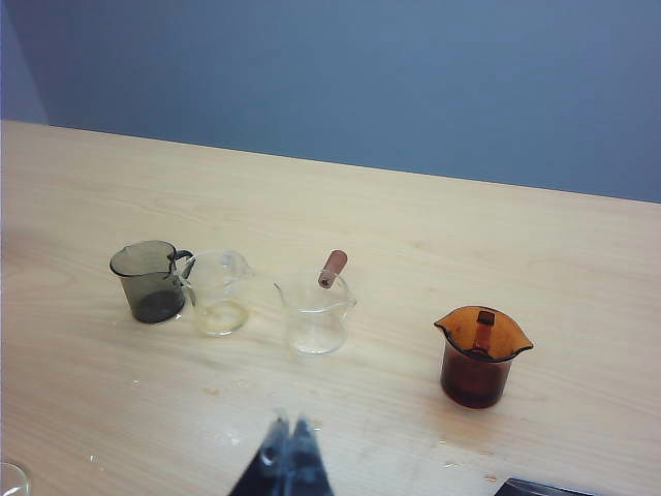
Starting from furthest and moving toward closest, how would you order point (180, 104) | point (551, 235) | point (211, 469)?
point (180, 104), point (551, 235), point (211, 469)

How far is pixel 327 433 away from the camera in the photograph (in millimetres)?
361

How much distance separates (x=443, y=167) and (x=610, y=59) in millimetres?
251

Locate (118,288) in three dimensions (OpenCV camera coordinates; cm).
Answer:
(-23.4, 4.5, 50.7)

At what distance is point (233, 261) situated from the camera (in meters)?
0.49

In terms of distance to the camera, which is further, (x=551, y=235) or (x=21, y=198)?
(x=21, y=198)

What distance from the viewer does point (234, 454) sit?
0.35 meters

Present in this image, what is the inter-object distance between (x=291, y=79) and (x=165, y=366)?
48.1 cm

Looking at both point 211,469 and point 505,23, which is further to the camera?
point 505,23

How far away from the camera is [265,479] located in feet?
1.09

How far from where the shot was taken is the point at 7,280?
521 millimetres

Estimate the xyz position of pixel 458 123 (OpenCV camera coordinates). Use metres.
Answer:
(0.176, -0.178, 0.683)

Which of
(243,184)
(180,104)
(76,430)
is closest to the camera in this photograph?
(76,430)

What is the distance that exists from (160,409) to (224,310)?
0.12m

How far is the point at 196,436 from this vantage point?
0.36m

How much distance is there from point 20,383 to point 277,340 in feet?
0.72

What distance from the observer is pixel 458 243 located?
57.1cm

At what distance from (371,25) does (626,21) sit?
1.025 feet

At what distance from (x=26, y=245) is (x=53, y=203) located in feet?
0.36

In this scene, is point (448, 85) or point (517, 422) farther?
point (448, 85)

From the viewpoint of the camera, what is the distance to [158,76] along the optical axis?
794 mm

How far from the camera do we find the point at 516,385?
396 millimetres

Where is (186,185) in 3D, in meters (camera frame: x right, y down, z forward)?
(-0.225, -0.091, 0.704)
